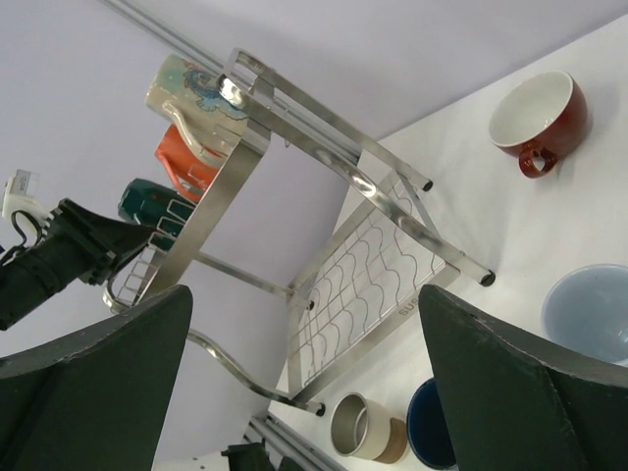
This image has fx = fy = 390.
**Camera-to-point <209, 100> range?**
approx. 46.3 cm

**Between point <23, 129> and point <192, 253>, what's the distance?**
approx. 53.7 cm

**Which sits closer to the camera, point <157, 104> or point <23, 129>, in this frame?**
point <157, 104>

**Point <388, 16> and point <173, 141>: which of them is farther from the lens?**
point <388, 16>

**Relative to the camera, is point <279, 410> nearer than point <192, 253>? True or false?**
false

